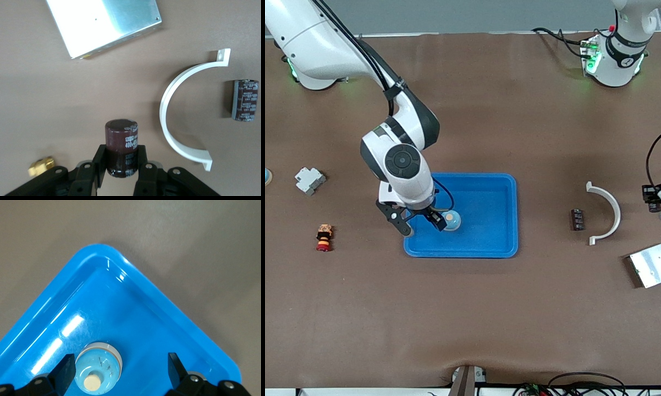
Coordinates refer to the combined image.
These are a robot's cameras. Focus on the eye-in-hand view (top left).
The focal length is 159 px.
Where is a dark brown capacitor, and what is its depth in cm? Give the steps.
Position in the image: (121, 143)
Edges: (121, 118), (121, 177)
Apparent size = 177 - 118 = 59 px
True size ≈ 5.3 cm
Distance from the camera = focal length * true size / apparent size = 159 * 5.3 / 59 = 14.3 cm
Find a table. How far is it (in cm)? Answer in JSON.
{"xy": [195, 110], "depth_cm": 26.7}
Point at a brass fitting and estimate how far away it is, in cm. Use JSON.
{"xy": [40, 165], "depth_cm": 28.3}
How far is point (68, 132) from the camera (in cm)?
28.7
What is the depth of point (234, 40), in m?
0.238
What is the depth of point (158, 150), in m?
0.289
